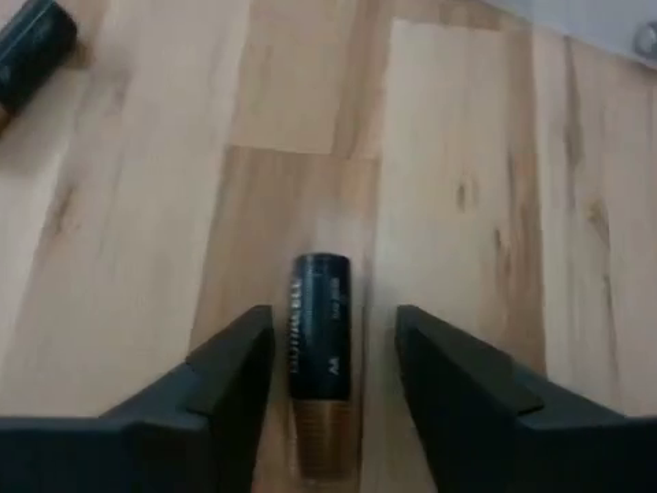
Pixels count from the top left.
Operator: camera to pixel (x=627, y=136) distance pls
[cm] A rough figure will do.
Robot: The depth of pixel (x=627, y=136) is 12 centimetres.
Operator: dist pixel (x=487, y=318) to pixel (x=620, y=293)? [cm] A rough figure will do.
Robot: The Euclidean distance from pixel (x=487, y=318) to pixel (x=620, y=293) measures 3 centimetres.
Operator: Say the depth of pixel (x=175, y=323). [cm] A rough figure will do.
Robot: The picture puts pixel (x=175, y=323) at a depth of 9 centimetres.
